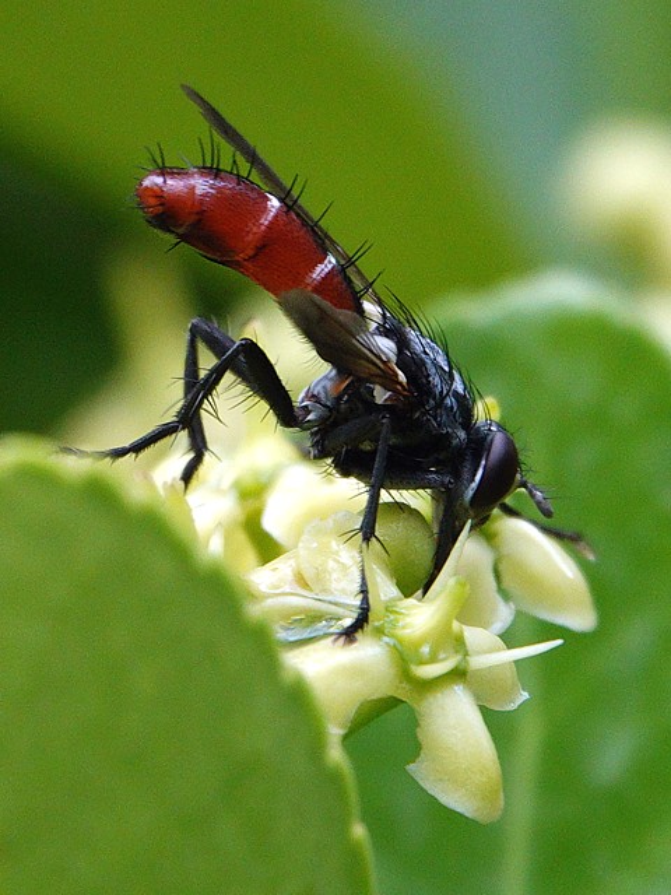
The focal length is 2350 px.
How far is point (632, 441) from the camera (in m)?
0.05
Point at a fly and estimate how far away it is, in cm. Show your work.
Pixel: (359, 343)
Edges: (162, 167), (573, 540)
Size in pixels = sqrt((573 - 162)^2 + (540 - 167)^2) = 555 px
True size: about 1.1 cm
Depth = focal length * true size / size in pixels = 2350 * 1.1 / 555 = 4.7 cm
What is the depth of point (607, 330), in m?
0.05
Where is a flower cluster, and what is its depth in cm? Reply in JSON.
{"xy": [404, 624], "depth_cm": 3.8}
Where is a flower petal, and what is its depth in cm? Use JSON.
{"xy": [456, 753], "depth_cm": 3.7}
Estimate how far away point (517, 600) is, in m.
0.04
